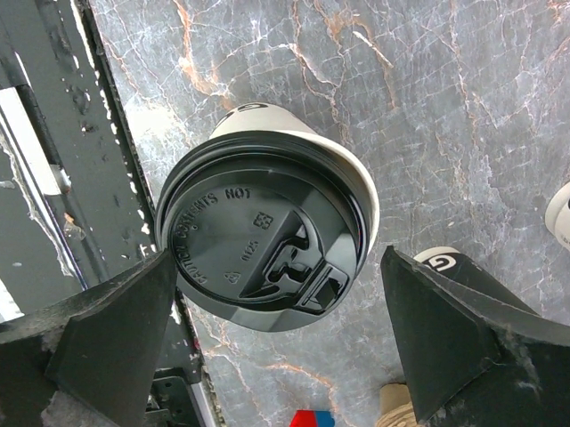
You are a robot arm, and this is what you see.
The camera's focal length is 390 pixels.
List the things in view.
There is a paper cup with a black plastic lid, parts of other white items with black markings, a small red and blue object, a tan object at the bottom edge, a black frame on the left, and dark gripper fingers.
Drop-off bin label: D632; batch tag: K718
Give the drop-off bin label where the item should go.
The item should go to the bin labelled D632.
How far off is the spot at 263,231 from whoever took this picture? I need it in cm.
The depth is 14.6 cm.
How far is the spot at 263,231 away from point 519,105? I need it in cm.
Estimated: 23.2 cm.
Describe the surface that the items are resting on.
Grey marble-patterned surface with brown and white veins
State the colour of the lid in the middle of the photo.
Black
